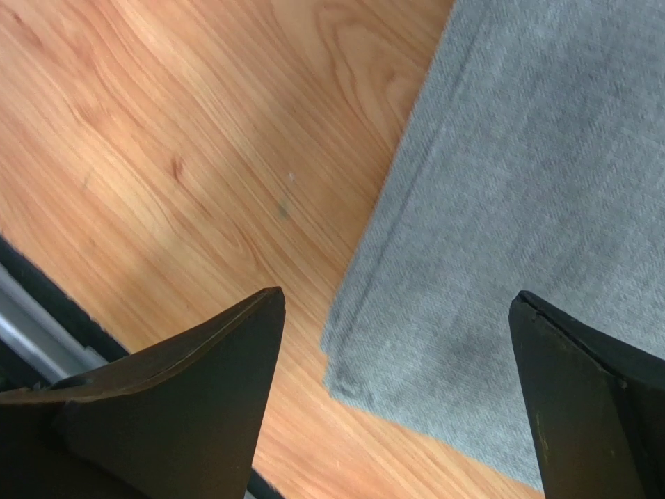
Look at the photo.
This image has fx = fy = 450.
(1) Operator check: the grey cloth at pixel x=615, y=179 left or right of TCP?
Solution: Right
(2) would 5.3cm of forward travel leave the gripper short of the grey cloth at pixel x=615, y=179
Reply YES or NO.
Solution: NO
